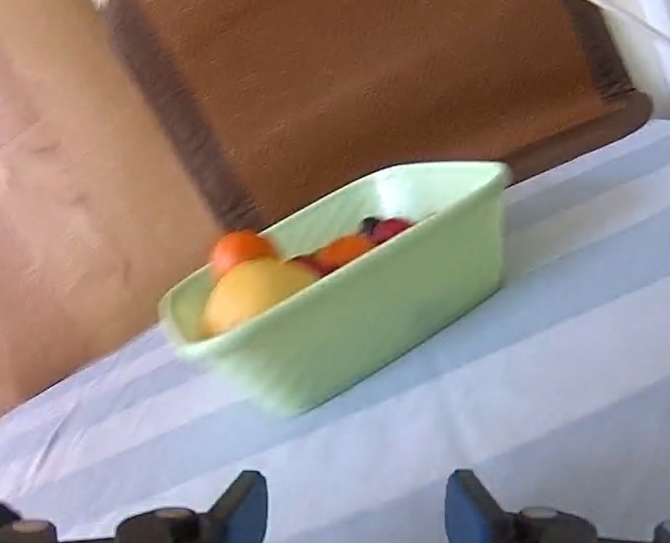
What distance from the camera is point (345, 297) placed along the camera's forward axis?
0.27 metres

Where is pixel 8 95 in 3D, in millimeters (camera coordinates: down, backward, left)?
(-165, -520, 294)

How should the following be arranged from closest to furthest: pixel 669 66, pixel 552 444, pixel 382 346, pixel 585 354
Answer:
pixel 552 444
pixel 585 354
pixel 382 346
pixel 669 66

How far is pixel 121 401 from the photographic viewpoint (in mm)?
425

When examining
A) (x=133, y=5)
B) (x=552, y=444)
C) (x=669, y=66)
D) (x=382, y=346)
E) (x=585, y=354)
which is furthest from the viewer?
(x=669, y=66)

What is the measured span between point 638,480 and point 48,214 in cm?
54.0

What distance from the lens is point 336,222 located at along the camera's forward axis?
42.9 centimetres

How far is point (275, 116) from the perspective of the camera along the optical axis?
53.0 cm

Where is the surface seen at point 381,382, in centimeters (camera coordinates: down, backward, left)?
(4.8, -28.0, -2.0)

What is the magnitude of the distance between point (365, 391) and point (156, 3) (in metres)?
0.37

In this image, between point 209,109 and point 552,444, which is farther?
point 209,109

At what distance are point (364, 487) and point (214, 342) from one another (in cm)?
8.4

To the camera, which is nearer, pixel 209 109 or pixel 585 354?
pixel 585 354

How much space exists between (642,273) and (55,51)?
1.624 feet

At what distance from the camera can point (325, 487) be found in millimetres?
228

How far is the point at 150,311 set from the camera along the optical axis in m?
0.59

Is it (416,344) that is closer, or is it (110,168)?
(416,344)

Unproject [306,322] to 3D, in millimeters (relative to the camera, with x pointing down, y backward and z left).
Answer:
(21, -263, 11)

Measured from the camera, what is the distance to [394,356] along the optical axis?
0.29 metres

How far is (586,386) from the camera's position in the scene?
21.0 centimetres

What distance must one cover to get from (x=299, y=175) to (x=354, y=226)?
136 mm

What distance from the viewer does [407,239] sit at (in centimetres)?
26.7

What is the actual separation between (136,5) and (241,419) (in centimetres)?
35.7
